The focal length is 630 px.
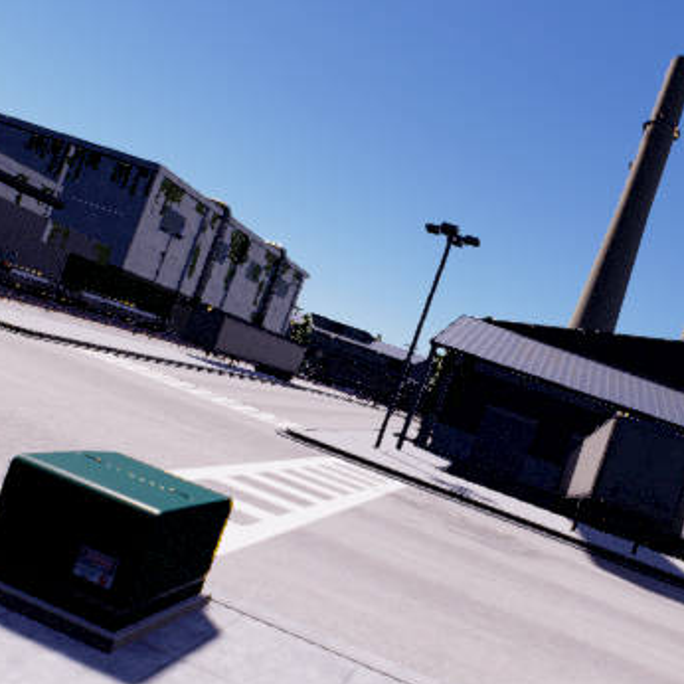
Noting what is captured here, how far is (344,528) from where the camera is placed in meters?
12.3

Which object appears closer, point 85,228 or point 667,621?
point 667,621

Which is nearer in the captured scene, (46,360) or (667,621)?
(667,621)

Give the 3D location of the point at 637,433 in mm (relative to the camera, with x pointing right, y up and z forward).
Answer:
(9068, -2844, 17968)

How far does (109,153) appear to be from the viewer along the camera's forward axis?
68.9m

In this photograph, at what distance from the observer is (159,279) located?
73649 mm

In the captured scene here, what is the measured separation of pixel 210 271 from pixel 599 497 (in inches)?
2586

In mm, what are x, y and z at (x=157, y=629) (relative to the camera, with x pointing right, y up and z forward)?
(-1541, -2500, 5600)

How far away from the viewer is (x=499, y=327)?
115ft

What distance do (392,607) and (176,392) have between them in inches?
726

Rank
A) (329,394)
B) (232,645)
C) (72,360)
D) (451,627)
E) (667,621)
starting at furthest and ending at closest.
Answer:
(329,394) → (72,360) → (667,621) → (451,627) → (232,645)

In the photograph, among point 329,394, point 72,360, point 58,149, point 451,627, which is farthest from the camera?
point 58,149

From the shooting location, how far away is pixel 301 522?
11.8 m

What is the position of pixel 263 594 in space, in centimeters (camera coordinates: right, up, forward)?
(-91, -313, 781)

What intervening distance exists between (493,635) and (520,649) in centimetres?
44

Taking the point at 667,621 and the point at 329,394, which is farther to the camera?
the point at 329,394

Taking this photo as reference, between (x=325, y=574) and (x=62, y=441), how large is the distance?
585 cm

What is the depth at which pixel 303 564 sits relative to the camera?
30.8ft

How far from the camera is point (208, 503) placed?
5.89 meters

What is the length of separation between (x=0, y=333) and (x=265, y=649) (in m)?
23.4

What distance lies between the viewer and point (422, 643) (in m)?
7.64

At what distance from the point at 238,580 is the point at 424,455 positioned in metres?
24.1

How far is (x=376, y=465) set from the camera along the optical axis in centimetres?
2203
